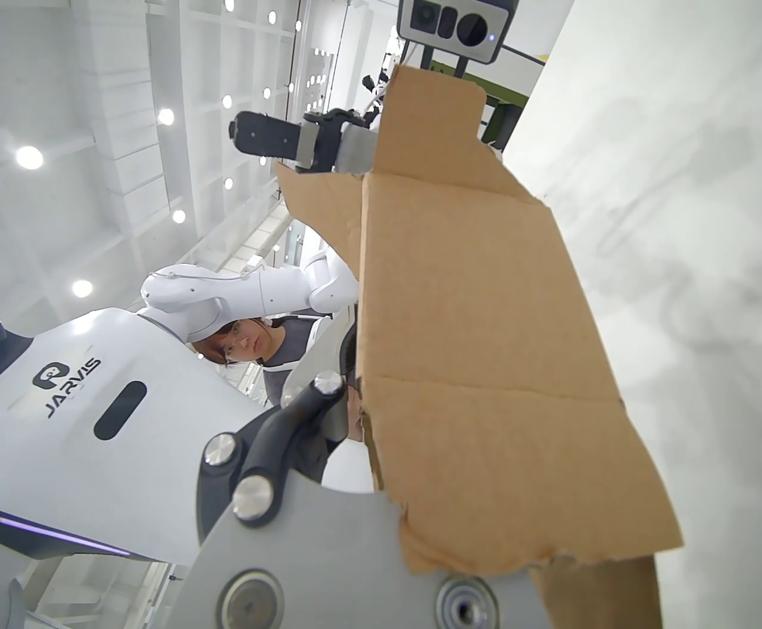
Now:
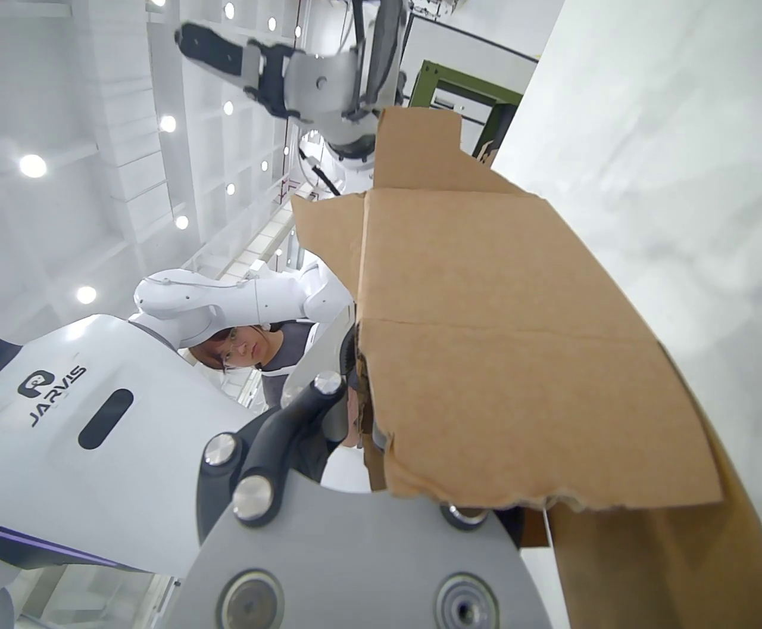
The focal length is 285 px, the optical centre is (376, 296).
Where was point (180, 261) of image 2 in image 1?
[177, 255]
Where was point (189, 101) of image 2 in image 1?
[188, 94]
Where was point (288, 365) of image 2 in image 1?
[290, 361]
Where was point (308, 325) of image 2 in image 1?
[310, 321]
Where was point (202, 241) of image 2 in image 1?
[199, 235]
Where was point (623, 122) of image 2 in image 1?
[627, 129]
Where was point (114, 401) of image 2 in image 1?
[128, 393]
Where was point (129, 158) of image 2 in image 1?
[126, 150]
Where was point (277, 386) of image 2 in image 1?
[279, 382]
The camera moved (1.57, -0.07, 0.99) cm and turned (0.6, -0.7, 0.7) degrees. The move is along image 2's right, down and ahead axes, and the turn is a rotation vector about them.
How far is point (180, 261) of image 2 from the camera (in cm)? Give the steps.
In image 1: (177, 255)
Lens distortion: small
With the camera's turn undone = (177, 255) rotated by (-0.6, 0.7, -0.7) degrees = (182, 261)
Parallax in x = 182 - 180 = 2 px, too small to triangulate
Depth by eye ≈ 445.0 cm
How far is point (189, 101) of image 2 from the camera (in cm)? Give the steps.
In image 1: (188, 94)
Lens distortion: too large to triangulate
Depth by eye ≈ 360.5 cm
